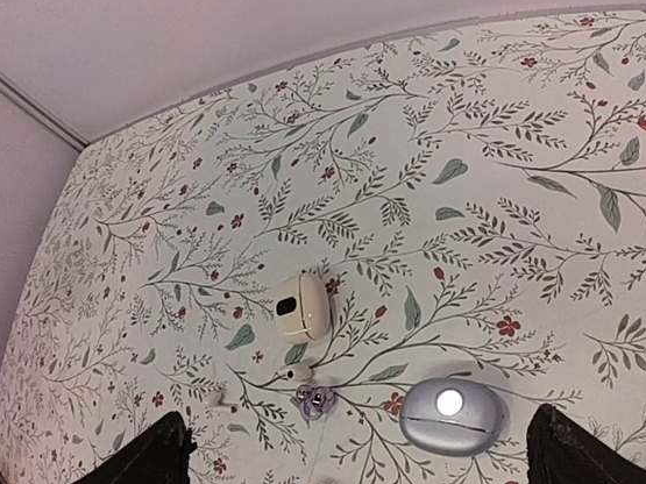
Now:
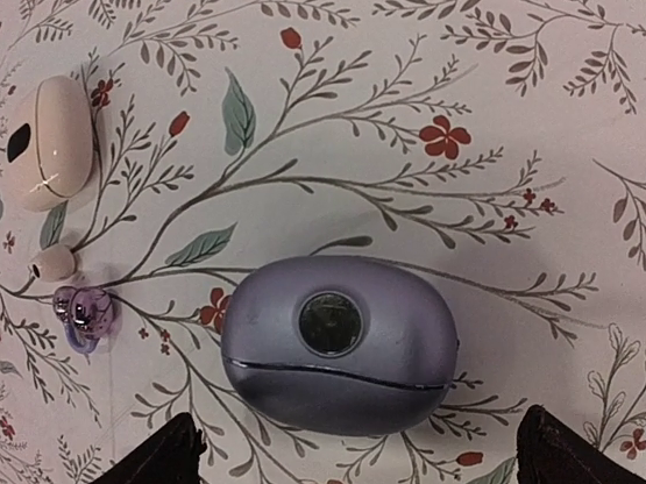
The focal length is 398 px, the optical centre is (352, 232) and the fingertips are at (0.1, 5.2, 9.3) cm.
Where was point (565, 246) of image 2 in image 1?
[564, 377]
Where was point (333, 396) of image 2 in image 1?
[448, 435]
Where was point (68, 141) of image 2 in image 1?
[319, 311]
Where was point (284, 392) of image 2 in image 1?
[427, 432]
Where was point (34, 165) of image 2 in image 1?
[298, 320]
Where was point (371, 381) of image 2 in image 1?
[465, 427]
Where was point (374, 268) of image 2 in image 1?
[471, 383]
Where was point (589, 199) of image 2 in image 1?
[579, 353]
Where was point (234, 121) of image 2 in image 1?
[410, 314]
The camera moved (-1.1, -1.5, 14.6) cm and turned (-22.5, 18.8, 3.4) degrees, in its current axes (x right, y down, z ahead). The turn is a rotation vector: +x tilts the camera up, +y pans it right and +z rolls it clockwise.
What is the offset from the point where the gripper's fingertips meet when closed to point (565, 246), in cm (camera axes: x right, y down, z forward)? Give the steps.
Match in image 1: (564, 377)
Lens distortion: too large to triangulate
Estimated depth ≈ 11.1 cm
Right of the camera ≈ 6.6 cm
Down from the camera ≈ 0.4 cm
From the fingertips = (right, down, depth) − fingertips = (6.6, 0.4, 11.1) − (0.1, 5.2, 9.3) = (6.5, -4.8, 1.8) cm
Between the fingers? no
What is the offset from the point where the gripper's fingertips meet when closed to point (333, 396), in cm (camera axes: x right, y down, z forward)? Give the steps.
Match in image 1: (448, 435)
Lens distortion: too large to triangulate
Estimated depth ≈ 9.0 cm
Right of the camera ≈ -0.5 cm
Down from the camera ≈ 3.9 cm
From the fingertips = (right, down, depth) − fingertips = (-0.5, 3.9, 9.0) − (0.1, 5.2, 9.3) = (-0.6, -1.3, -0.3) cm
Between the fingers? maybe
